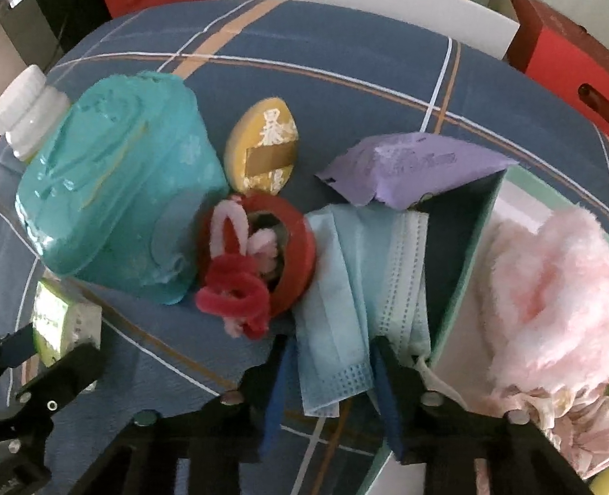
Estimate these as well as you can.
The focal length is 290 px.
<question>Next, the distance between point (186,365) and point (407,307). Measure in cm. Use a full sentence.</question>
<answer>The distance from point (186,365) to point (407,307) is 11.0 cm.</answer>
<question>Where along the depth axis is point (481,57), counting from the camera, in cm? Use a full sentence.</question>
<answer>Point (481,57) has a depth from the camera of 21.4 cm.</answer>
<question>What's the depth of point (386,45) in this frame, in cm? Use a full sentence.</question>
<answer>The distance from the camera to point (386,45) is 21.2 cm.</answer>
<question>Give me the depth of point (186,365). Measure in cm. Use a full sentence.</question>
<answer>The photo places point (186,365) at a depth of 13.2 cm.</answer>
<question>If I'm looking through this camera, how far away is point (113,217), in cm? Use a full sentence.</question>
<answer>The distance from the camera to point (113,217) is 7.5 cm.</answer>
